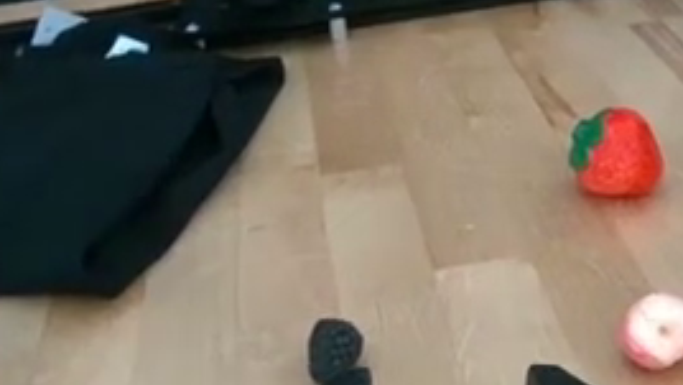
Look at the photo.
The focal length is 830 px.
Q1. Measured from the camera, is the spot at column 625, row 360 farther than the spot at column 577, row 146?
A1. No

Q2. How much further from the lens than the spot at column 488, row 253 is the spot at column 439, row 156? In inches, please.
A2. About 3.2 in

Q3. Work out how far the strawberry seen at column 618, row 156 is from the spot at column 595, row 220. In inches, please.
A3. About 1.3 in

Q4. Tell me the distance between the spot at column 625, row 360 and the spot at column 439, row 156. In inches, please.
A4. About 7.3 in

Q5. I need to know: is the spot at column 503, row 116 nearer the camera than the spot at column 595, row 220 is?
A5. No

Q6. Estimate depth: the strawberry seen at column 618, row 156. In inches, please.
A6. About 16.0 in

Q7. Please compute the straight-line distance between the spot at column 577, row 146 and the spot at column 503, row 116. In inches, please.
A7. About 3.7 in

